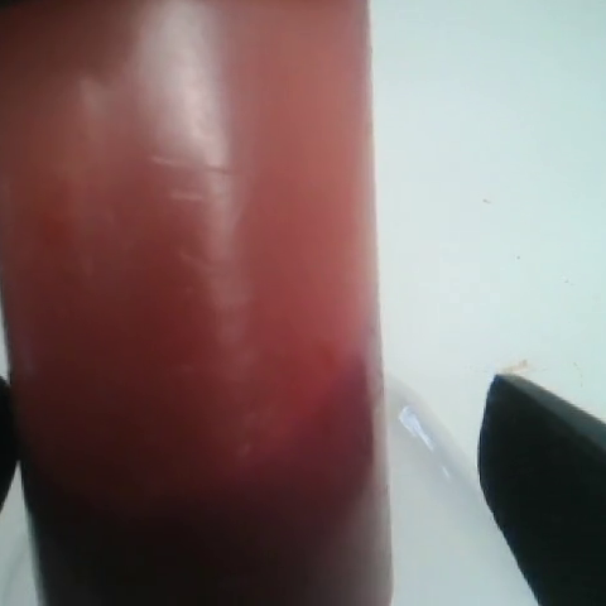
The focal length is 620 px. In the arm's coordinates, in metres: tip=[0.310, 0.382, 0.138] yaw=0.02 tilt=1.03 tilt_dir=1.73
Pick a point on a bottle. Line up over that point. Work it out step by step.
Bottle: pixel (188, 314)
Going straight down, the gripper lands at: (244, 452)
Error right in the image ≈ 0.000 m
Error up in the image ≈ 0.002 m
Image right, in the arm's axes = (cos(yaw), sin(yaw)) = (cos(0.02), sin(0.02)) = (1.000, 0.020)
Image up, in the arm's axes = (-sin(yaw), cos(yaw)) = (-0.020, 1.000)
Move = error right * image right + error up * image up = 0.000 * (1.000, 0.020) + 0.002 * (-0.020, 1.000) = (0.000, 0.002) m
New position = tip + move = (0.310, 0.382) + (0.000, 0.002) = (0.310, 0.384) m
Distance to move = sqrt(0.000^2 + 0.002^2) = 0.002 m
Lined up before moving (within 0.02 m)? 0.002 < 0.02, so yes
